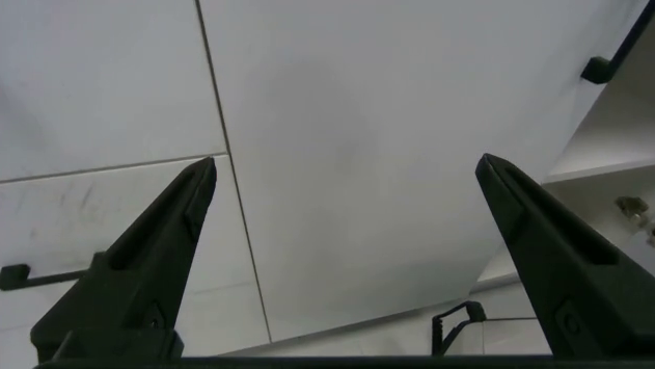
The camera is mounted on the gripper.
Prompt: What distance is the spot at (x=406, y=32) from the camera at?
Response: 257mm

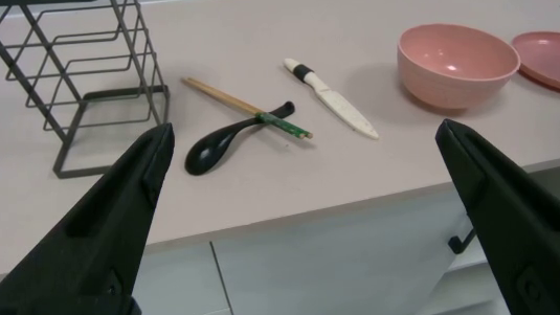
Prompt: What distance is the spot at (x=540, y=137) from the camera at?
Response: 415mm

